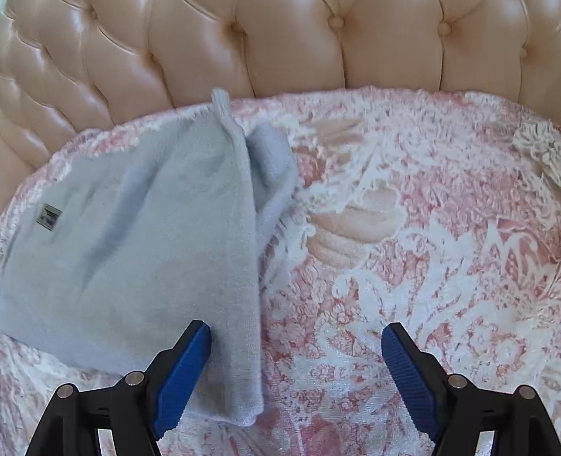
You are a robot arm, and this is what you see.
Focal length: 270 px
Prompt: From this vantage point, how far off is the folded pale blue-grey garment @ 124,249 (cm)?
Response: 17.0 cm

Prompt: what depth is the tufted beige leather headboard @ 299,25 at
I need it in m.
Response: 0.265 m

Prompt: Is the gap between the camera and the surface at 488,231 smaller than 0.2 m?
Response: yes

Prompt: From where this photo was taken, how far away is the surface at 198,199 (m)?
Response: 0.167 m

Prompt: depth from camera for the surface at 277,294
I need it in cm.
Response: 14.9 cm

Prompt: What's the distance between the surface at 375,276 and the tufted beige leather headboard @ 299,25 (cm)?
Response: 31.0 cm

